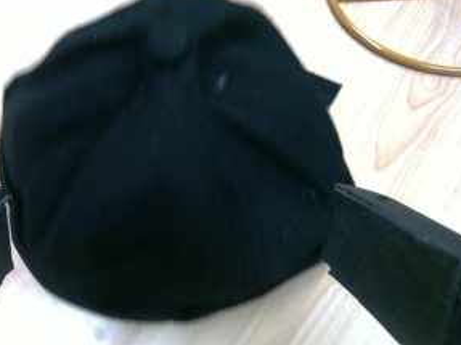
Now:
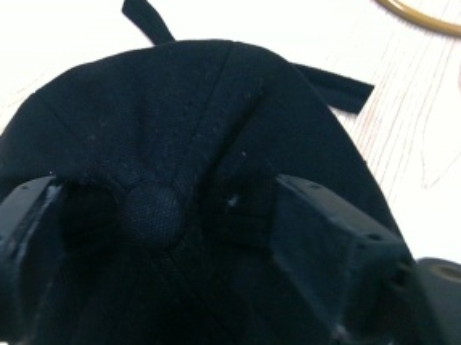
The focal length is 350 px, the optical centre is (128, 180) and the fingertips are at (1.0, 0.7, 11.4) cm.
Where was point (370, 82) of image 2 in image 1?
[338, 83]
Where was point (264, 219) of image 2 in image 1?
[244, 100]
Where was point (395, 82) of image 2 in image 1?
[360, 91]
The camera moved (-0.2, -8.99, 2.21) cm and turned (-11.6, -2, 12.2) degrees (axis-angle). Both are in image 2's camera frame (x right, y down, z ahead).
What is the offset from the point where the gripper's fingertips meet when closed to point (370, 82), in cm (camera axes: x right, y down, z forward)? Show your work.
Match in image 1: (338, 83)
Lens distortion: small
Corrected for the turn = (338, 83) rotated by (11.6, 2, -12.2) degrees = (340, -53)
Parallax in y = -53 - 82 = -135 px
Pixels from centre = -53 - 180 = -233 px
Depth = (focal length * move down - pixels from centre * move ahead) / parallax = (350 * (-8.99) - (-233) * 2.21) / (-135) = (-3146.5 - (-514.93)) / (-135) = -2631.57 / (-135) = 19.5 cm
Right of the camera = (x - centre x) * depth / focal length = (370 - 128) * 19.5 / 350 = 13.5 cm
Down from the camera = (y - centre y) * depth / focal length = (82 - 180) * 19.5 / 350 = -5.5 cm
Offset = (right, down, depth) - fingertips = (13.5, -5.5, 19.5) - (1.0, 0.7, 11.4) = (12.5, -6.2, 8.1) cm
Between the fingers? no
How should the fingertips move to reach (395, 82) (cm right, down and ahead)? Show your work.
Match in image 1: (360, 91)
Lens distortion: small
Corrected for the turn = (360, 91) rotated by (11.6, 2, -12.2) degrees = (366, -49)
Parallax in y = -49 - 82 = -131 px
Pixels from centre = -49 - 180 = -229 px
Depth = (focal length * move down - pixels from centre * move ahead) / parallax = (350 * (-8.99) - (-229) * 2.21) / (-131) = (-3146.5 - (-506.09)) / (-131) = -2640.41 / (-131) = 20.2 cm
Right of the camera ≈ 15.6 cm
Down from the camera ≈ -5.7 cm
Offset = (right, down, depth) - fingertips = (15.6, -5.7, 20.2) - (1.0, 0.7, 11.4) = (14.6, -6.4, 8.8) cm
Between the fingers? no
